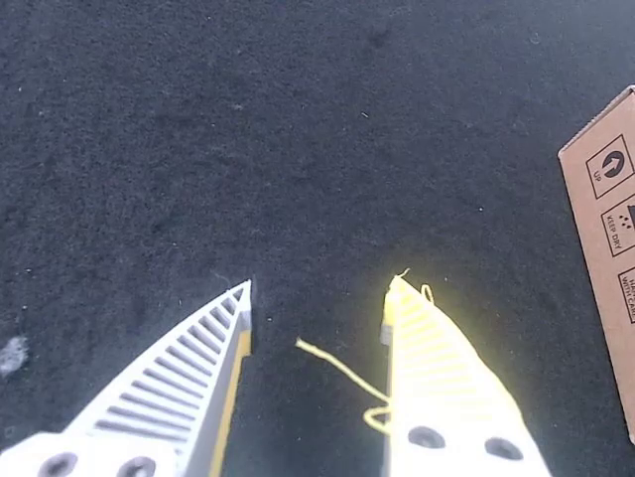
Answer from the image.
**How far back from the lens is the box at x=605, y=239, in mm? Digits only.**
210

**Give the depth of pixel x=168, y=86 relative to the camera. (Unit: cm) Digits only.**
22.0

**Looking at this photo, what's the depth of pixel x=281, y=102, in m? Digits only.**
0.229

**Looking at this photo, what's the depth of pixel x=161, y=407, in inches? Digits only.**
3.2

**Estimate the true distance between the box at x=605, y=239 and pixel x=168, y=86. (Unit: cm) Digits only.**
21.9

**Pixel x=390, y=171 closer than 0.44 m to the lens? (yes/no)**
Yes.

